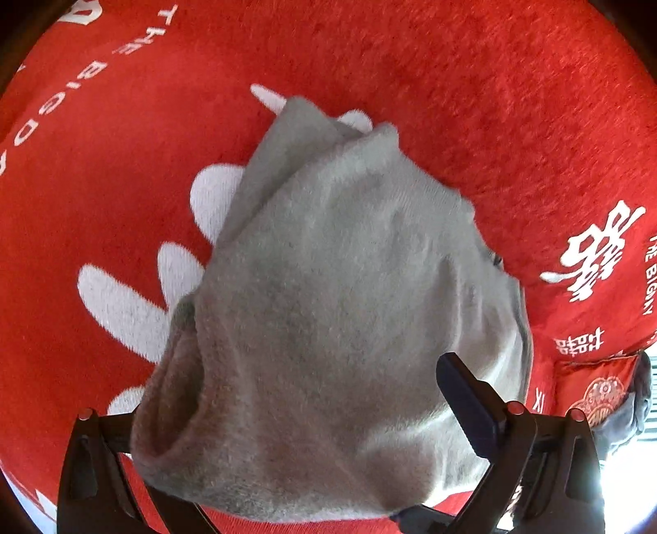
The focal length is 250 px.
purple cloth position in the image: purple cloth not visible
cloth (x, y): <340, 313>
